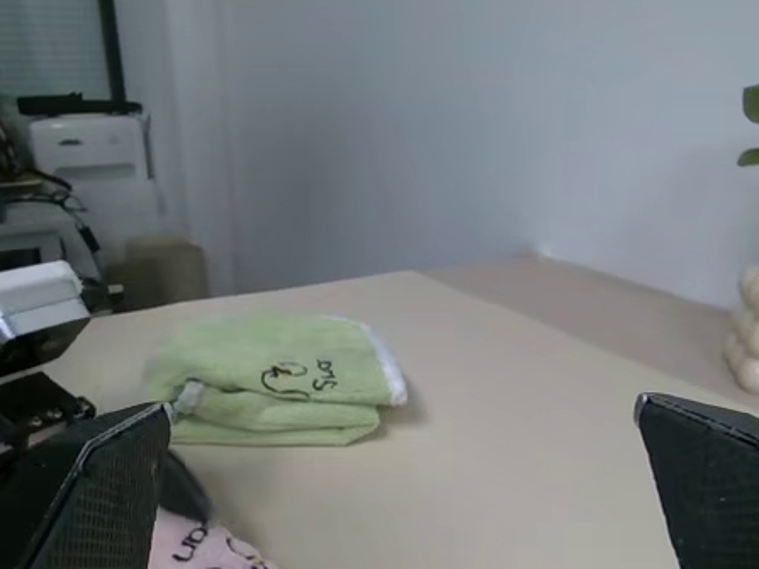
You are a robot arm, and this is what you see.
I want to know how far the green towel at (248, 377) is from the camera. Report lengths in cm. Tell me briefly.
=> Measured from the camera, the green towel at (248, 377) is 43.2 cm away.
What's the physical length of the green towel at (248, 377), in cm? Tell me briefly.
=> Tip to tip, the green towel at (248, 377) measures about 16.7 cm.
